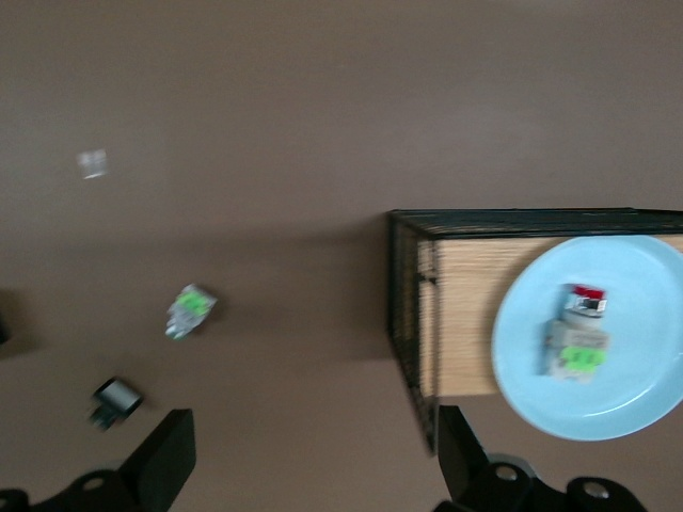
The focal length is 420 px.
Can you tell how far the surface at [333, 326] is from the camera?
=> 524 mm
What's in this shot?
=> A blurry wrist-camera view of a brown surface with a few small objects scattered on it, a light blue plate on a black wire-framed stand at right, and black gripper fingers along the bottom.
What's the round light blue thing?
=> A plate
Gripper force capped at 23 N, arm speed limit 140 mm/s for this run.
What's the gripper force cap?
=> 23 N
